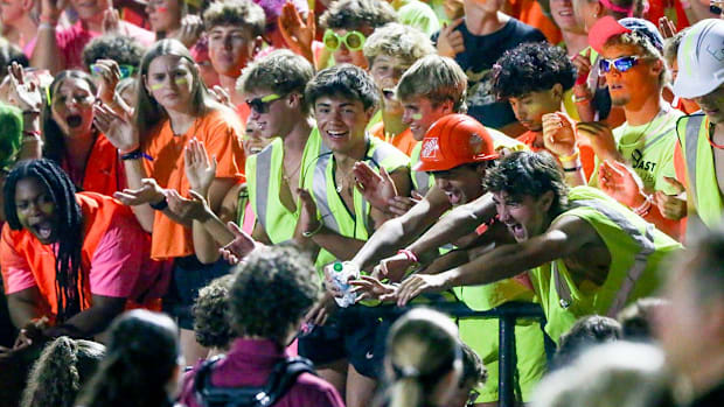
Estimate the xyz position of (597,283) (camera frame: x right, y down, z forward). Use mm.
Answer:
(886, 303, 10469)

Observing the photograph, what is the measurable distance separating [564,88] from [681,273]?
24.6 feet

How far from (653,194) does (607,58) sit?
835 mm

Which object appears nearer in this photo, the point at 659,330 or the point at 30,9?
the point at 659,330

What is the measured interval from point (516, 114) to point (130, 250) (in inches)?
93.0

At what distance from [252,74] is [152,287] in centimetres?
138

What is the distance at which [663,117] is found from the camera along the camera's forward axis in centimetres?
1281

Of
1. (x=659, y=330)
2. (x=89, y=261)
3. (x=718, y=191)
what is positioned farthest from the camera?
(x=89, y=261)

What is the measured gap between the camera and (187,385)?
27.1ft

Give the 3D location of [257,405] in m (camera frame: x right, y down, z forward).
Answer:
(-0.30, 0.57, 7.86)

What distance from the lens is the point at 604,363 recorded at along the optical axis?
17.8ft

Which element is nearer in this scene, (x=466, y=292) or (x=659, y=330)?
(x=659, y=330)

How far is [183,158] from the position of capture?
1446 centimetres

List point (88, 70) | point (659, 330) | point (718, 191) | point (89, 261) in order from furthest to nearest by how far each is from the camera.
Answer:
point (88, 70) → point (89, 261) → point (718, 191) → point (659, 330)

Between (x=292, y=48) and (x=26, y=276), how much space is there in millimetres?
2868

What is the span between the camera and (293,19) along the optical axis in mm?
16891

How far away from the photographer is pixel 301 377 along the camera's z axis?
8.01m

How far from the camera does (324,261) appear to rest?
1290 cm

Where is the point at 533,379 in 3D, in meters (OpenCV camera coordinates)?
(0.74, 0.76, 11.96)

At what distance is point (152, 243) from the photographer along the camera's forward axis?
14398 mm

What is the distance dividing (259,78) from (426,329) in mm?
6957

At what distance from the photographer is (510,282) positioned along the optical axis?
12203 millimetres

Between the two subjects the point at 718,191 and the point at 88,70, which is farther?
the point at 88,70
